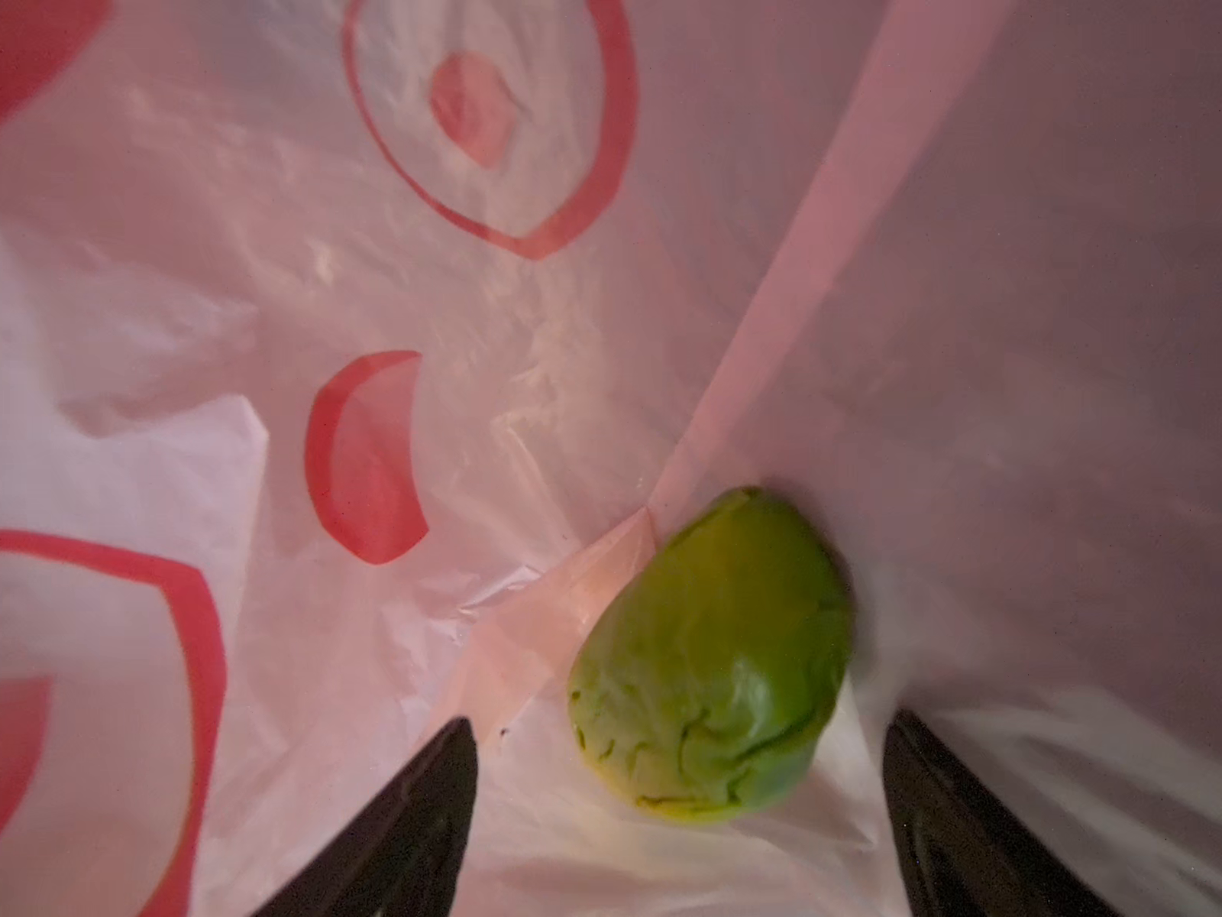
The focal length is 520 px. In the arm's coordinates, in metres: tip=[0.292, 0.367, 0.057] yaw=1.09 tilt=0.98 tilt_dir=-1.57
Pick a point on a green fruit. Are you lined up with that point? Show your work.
Green fruit: pixel (711, 674)
Spot straight below the gripper: (672, 741)
Gap right in the image ≈ 0.001 m
Gap up in the image ≈ 0.023 m
Image right, in the arm's axes = (cos(yaw), sin(yaw)) = (cos(1.09), sin(1.09)) = (0.462, 0.887)
Image up, in the arm's axes = (-sin(yaw), cos(yaw)) = (-0.887, 0.462)
Move = gap right * image right + gap up * image up = 0.001 * (0.462, 0.887) + 0.023 * (-0.887, 0.462) = (-0.020, 0.012) m
New position = tip + move = (0.292, 0.367) + (-0.020, 0.012) = (0.272, 0.379) m
Distance to move = sqrt((-0.020)^2 + 0.012^2) = 0.023 m
Lined up (within 0.02 m)? 0.023 >= 0.02, so no
